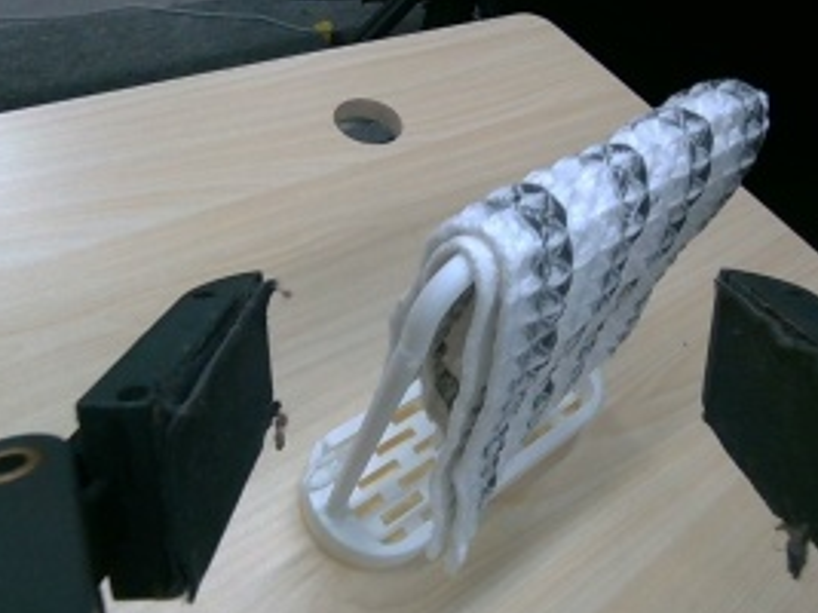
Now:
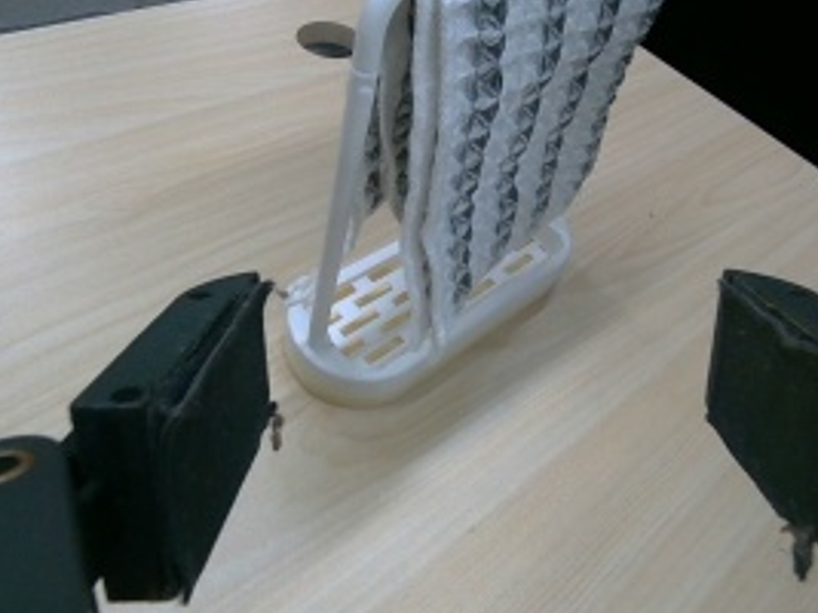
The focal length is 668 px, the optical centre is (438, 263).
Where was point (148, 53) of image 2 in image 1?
[183, 133]
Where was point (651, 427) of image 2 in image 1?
[669, 601]
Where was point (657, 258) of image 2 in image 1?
[687, 395]
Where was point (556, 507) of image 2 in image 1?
out of view
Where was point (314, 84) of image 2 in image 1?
[347, 175]
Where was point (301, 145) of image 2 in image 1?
[332, 249]
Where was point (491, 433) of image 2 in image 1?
[505, 604]
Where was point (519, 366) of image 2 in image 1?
[538, 522]
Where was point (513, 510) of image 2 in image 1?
out of view
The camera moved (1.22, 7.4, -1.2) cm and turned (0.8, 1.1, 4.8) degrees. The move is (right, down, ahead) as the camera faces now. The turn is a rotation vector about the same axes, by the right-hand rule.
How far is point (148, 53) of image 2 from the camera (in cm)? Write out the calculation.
Match in image 1: (183, 133)
Lens distortion: small
With the camera's turn undone = (183, 133) rotated by (-0.8, -1.1, -4.8) degrees = (159, 164)
Disparity in y = 164 - 53 = 111 px
Pixels from centre = 164 - 263 = -99 px
Depth = (focal length * move down - pixels from centre * move ahead) / disparity = (668 * 7.4 - (-99) * (-1.2)) / 111 = (4943.2 - 118.8) / 111 = 4824.4 / 111 = 43.5 cm
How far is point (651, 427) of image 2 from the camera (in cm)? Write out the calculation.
Match in image 1: (669, 601)
Lens distortion: small
With the camera's turn undone = (669, 601) rotated by (-0.8, -1.1, -4.8) degrees = (684, 590)
Disparity in y = 590 - 427 = 163 px
Pixels from centre = 590 - 263 = 327 px
Depth = (focal length * move down - pixels from centre * move ahead) / disparity = (668 * 7.4 - 327 * (-1.2)) / 163 = (4943.2 - (-392.4)) / 163 = 5335.6 / 163 = 32.7 cm
